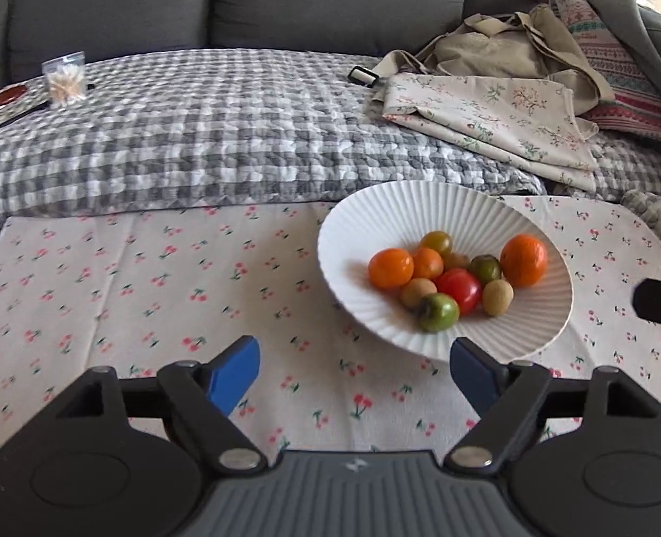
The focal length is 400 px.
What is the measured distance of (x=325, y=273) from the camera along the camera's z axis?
0.924 ft

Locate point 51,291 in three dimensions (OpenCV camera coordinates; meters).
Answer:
(-0.260, 0.025, 0.300)

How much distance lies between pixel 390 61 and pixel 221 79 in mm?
318

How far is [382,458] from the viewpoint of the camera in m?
0.062

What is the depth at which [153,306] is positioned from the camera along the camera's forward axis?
0.990ft

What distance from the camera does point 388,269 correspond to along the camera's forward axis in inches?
11.38

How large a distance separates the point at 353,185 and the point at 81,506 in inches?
15.20

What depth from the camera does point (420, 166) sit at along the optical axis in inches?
16.53

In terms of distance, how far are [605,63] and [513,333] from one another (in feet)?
1.957

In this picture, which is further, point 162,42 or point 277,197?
point 162,42

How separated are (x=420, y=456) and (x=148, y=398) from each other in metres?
0.067

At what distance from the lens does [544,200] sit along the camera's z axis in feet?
1.345

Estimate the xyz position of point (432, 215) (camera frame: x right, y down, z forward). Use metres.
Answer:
(0.098, -0.051, 0.370)

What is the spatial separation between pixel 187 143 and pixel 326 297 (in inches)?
9.15

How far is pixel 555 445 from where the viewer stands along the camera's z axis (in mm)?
58

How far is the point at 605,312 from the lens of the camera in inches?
12.31

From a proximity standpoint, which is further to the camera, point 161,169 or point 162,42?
point 162,42

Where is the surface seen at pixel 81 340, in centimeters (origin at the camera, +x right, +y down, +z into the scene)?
(-20.0, 6.0, 26.8)

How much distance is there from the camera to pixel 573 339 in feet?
0.959

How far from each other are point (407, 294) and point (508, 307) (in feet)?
0.267

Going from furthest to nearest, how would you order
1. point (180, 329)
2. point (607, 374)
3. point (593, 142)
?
1. point (593, 142)
2. point (180, 329)
3. point (607, 374)

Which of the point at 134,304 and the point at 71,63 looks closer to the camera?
the point at 134,304

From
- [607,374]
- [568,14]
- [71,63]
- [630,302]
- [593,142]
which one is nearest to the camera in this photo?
[607,374]
